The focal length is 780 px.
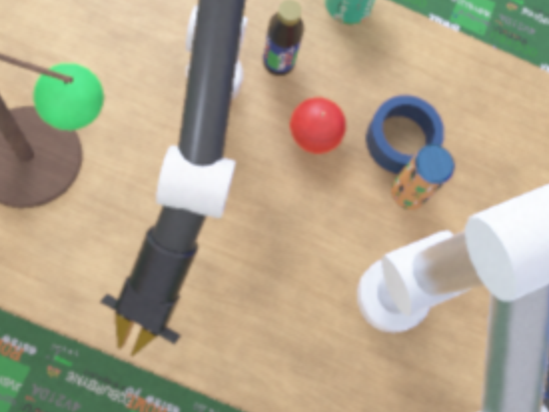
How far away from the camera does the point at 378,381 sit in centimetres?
102.3

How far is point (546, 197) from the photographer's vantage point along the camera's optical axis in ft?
1.99

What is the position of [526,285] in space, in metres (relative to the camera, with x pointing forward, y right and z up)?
(0.592, 0.195, -0.061)

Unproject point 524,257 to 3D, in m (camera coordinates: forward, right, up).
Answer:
(0.582, 0.190, -0.039)

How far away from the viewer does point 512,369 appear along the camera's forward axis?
2.177 feet

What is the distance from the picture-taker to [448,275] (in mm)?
748

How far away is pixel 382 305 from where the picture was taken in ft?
3.31

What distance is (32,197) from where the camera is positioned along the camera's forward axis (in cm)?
103.3

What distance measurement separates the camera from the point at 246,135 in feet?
3.60

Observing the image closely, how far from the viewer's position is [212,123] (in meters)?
0.75

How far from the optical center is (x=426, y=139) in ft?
3.66
